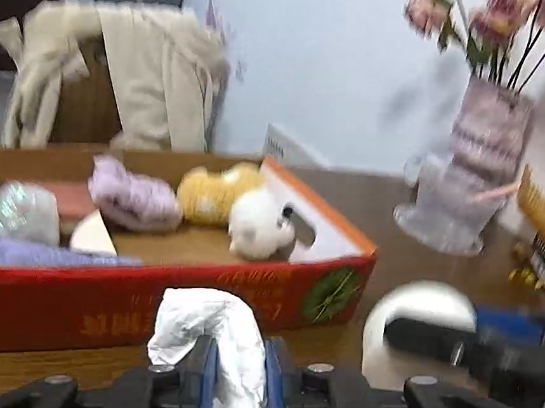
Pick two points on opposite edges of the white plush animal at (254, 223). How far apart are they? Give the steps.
True size ≈ 6.4 cm
Edges: (228, 225), (291, 221)
Size in pixels = √((291 − 228)² + (225 − 221)²) = 63 px
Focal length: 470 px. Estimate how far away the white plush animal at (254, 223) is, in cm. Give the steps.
Distance from the camera = focal length × true size / size in pixels = 470 × 6.4 / 63 = 47.7 cm
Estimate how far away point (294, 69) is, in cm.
153.0
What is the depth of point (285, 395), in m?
0.10
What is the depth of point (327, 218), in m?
0.45
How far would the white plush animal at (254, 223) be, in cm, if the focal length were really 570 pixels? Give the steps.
Distance from the camera = focal length × true size / size in pixels = 570 × 6.4 / 63 = 57.9 cm
